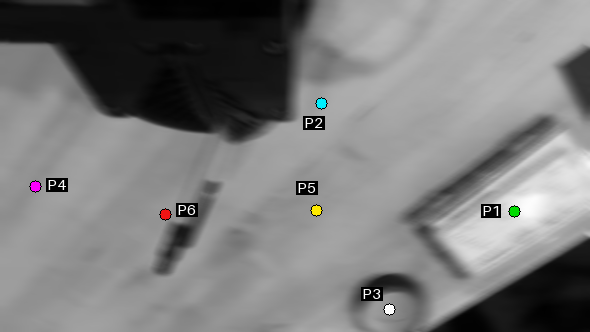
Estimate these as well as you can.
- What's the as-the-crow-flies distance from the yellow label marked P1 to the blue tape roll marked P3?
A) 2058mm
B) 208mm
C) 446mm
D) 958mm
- B) 208mm
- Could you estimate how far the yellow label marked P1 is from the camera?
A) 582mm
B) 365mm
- B) 365mm
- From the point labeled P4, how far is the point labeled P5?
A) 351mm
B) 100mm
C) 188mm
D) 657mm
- A) 351mm
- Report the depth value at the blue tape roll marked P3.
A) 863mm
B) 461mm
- B) 461mm
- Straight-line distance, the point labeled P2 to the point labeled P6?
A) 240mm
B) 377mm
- A) 240mm
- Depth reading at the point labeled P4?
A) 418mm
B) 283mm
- A) 418mm
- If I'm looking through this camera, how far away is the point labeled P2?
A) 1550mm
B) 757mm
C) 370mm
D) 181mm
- C) 370mm
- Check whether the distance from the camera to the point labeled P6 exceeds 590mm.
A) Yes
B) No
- B) No
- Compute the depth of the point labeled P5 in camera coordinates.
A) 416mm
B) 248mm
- A) 416mm
